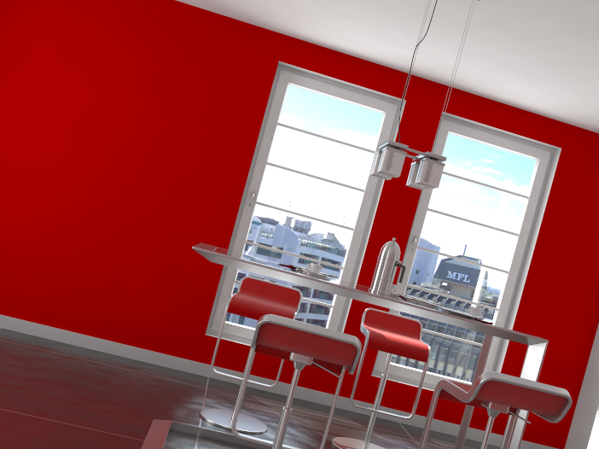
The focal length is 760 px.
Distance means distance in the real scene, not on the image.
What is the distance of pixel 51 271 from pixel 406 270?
8.64ft

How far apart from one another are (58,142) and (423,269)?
2870 millimetres

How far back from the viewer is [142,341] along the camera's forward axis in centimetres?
560

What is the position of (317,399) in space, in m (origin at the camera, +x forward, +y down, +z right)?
(5.69, 1.33, 0.14)

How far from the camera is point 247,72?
5677mm

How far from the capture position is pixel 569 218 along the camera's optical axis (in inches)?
232

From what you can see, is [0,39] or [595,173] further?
[595,173]

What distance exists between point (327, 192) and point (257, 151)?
62 cm

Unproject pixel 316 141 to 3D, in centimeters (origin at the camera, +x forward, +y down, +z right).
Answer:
(584, -64, 13)

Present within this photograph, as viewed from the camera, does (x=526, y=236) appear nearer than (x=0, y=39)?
No

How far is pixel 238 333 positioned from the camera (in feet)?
18.9

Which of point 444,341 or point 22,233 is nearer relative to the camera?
point 22,233

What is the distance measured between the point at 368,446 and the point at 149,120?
9.16 ft

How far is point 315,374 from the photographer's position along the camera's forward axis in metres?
5.71

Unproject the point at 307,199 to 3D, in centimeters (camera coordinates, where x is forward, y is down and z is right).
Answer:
(583, -19, 6)

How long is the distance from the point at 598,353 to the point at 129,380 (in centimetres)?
355

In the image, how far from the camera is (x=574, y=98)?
17.0 feet

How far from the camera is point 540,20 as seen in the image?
156 inches

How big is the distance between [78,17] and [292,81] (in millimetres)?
1582

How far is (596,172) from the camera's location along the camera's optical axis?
19.4 ft

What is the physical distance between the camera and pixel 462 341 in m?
5.93
